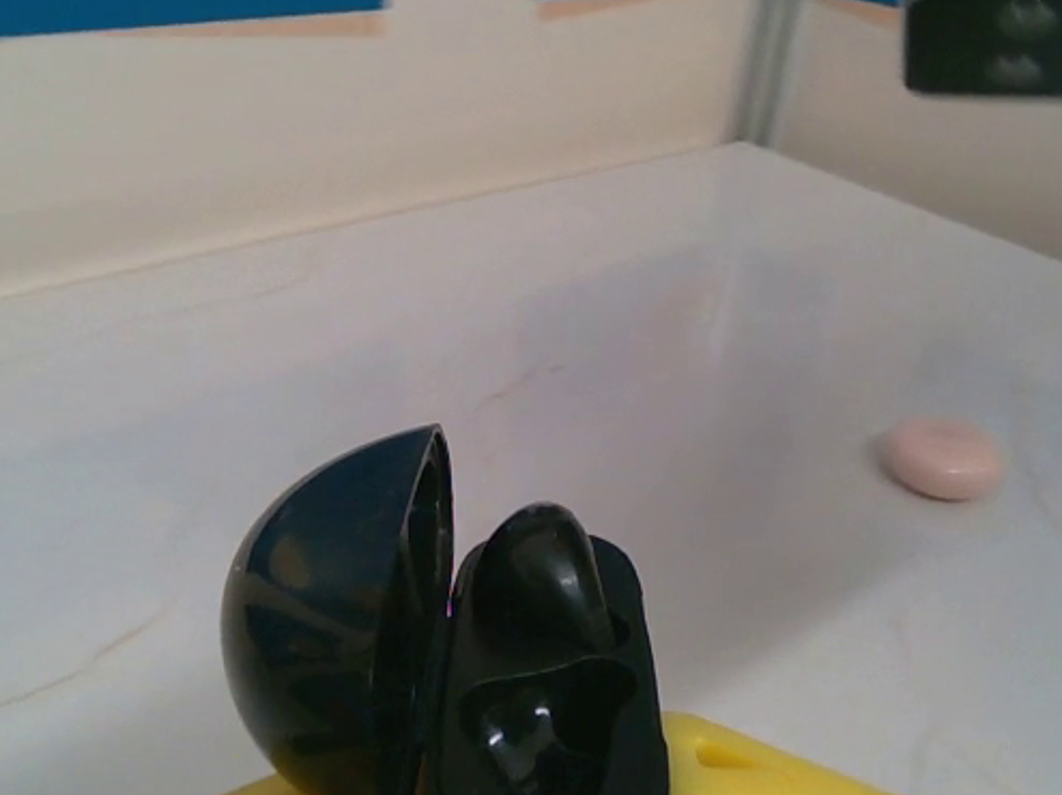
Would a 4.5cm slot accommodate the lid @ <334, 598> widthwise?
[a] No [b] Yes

[b]

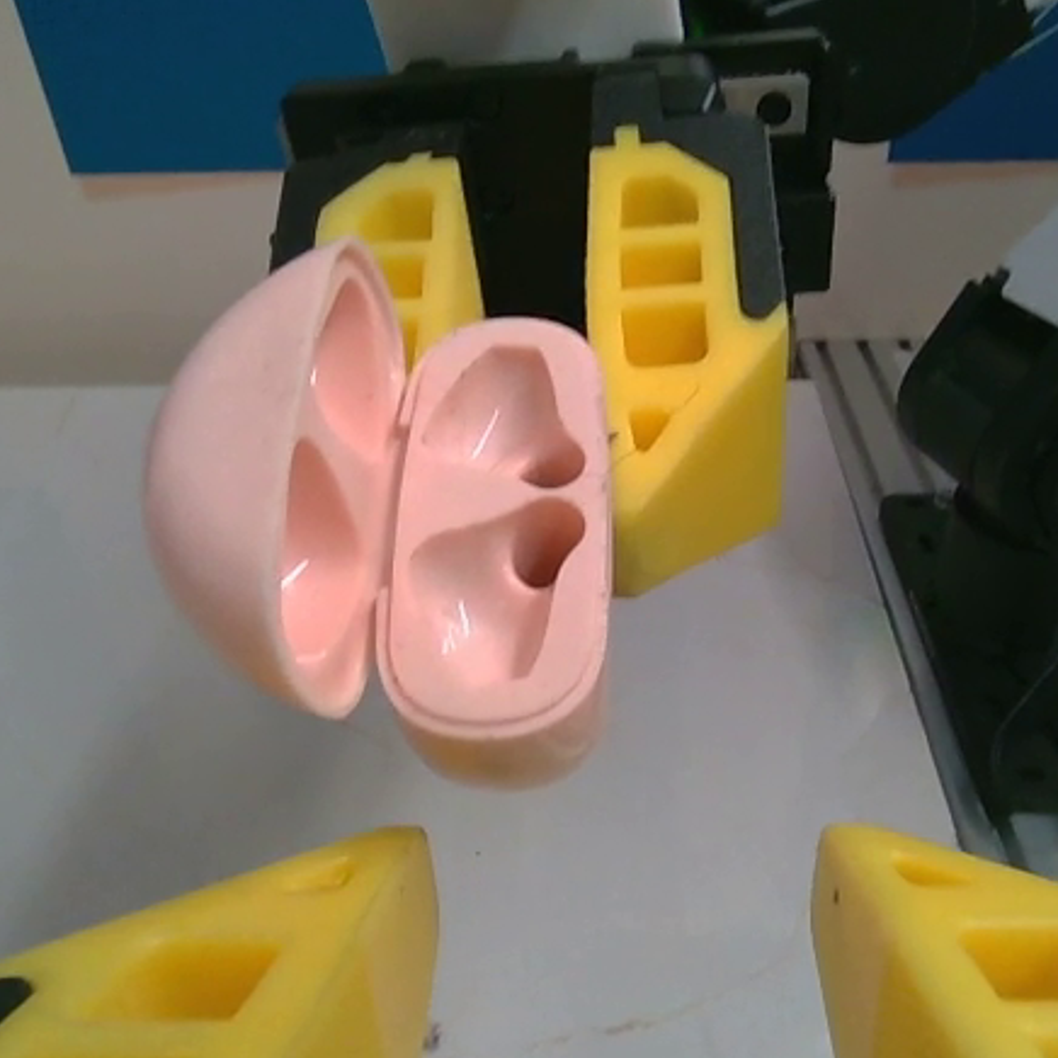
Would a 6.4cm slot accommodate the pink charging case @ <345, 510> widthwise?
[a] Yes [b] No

[a]

